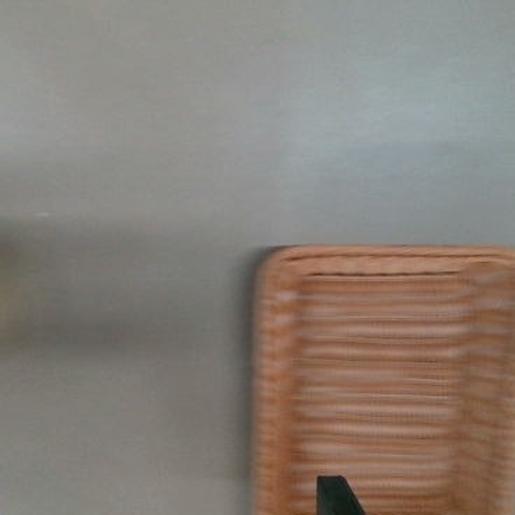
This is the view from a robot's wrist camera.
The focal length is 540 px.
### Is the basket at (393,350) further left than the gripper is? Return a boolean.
false

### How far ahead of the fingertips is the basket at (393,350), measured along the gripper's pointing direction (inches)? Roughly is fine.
15 in

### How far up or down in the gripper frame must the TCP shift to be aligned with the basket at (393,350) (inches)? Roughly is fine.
down 2 in

